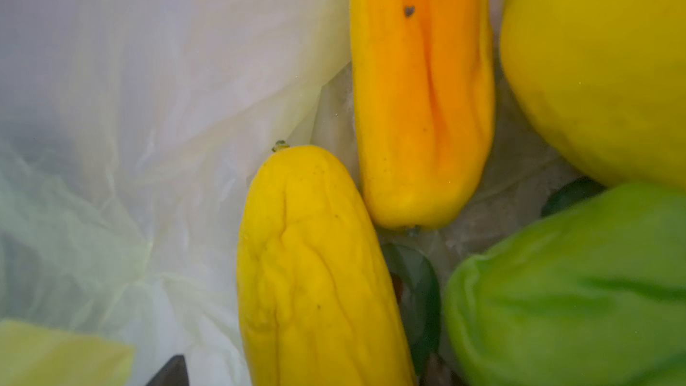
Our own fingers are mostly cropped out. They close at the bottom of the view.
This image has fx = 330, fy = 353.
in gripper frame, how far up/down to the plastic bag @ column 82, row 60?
Up by 62 mm
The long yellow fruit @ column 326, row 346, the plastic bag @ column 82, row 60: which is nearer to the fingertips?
The long yellow fruit
